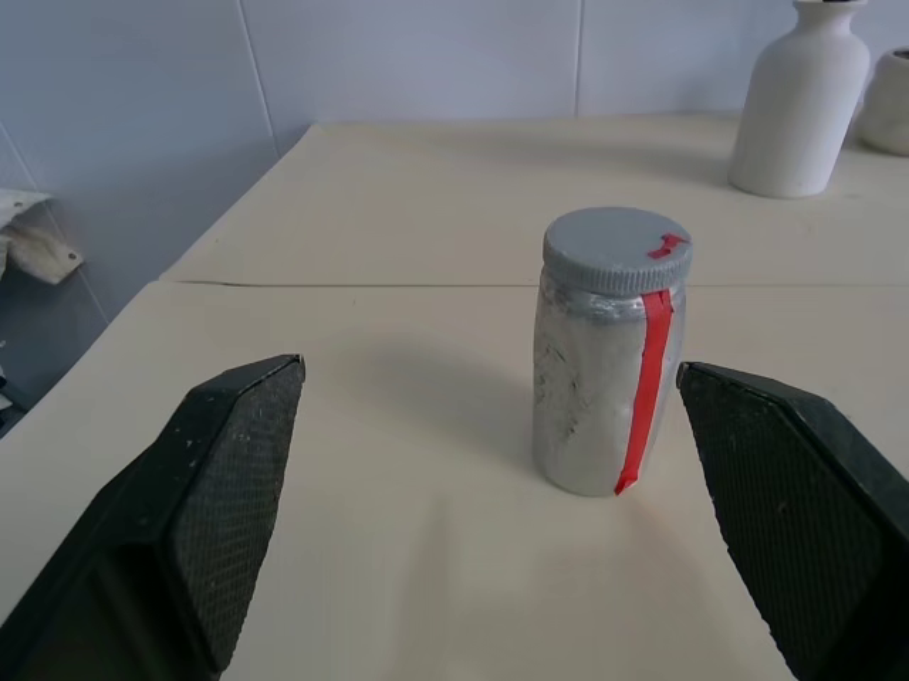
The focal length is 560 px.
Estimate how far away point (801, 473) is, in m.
0.069
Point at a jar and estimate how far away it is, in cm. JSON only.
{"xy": [611, 305], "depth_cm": 17.8}
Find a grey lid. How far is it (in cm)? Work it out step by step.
Location: (598, 248)
Edges: (544, 251), (690, 251)
Apparent size = 690 - 544 = 146 px
Physical size: about 4.6 cm
Distance from the camera = focal length * physical size / apparent size = 560 * 4.6 / 146 = 17.6 cm
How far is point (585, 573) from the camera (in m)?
0.202
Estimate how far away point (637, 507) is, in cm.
22.4
